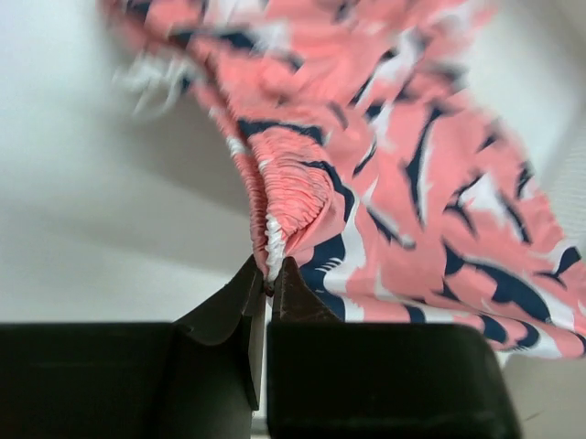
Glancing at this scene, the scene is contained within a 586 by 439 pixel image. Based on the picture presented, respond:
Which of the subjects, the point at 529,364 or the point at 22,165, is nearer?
the point at 22,165

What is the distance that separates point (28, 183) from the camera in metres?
0.307

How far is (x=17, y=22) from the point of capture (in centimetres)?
27.2

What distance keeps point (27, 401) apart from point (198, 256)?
1.216 ft

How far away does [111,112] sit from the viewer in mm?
316

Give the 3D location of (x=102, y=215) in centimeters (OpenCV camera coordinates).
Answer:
(-17.6, -0.6, 33.9)

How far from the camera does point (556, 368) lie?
733 millimetres

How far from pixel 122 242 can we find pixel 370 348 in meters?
0.365

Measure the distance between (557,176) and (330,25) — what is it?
1.737ft

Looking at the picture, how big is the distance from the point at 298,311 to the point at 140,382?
0.190ft

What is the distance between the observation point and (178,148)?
34.8 centimetres

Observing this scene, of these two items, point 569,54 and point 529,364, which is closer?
point 569,54

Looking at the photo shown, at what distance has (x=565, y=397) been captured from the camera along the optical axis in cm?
70.8

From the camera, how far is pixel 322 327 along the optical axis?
0.112 ft

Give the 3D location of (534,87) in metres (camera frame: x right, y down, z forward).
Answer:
(0.366, -0.200, 0.528)

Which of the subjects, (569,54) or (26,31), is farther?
(569,54)

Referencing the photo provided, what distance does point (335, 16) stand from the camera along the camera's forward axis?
1.103 ft

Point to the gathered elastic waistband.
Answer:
[284,197]
